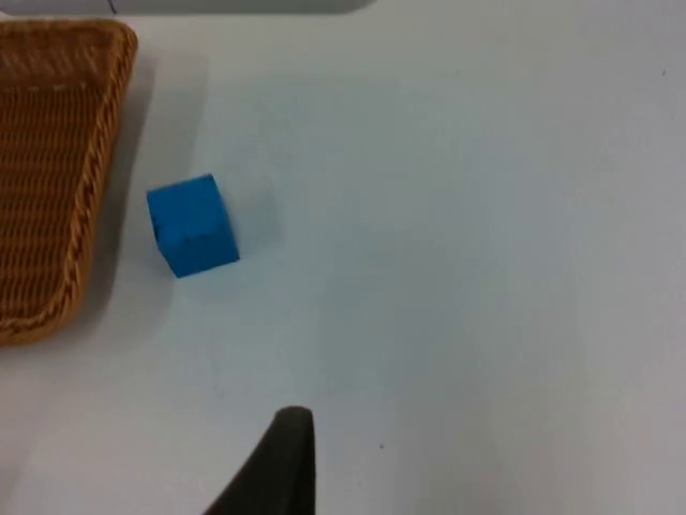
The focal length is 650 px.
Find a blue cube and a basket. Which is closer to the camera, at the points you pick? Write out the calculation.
Blue cube: pixel (192, 225), depth ~ 45.4 cm
Basket: pixel (55, 181), depth ~ 52.5 cm
Compare the depths: 45.4 < 52.5
Answer: blue cube
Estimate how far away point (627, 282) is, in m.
0.464
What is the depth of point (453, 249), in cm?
48.7
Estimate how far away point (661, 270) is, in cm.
46.8
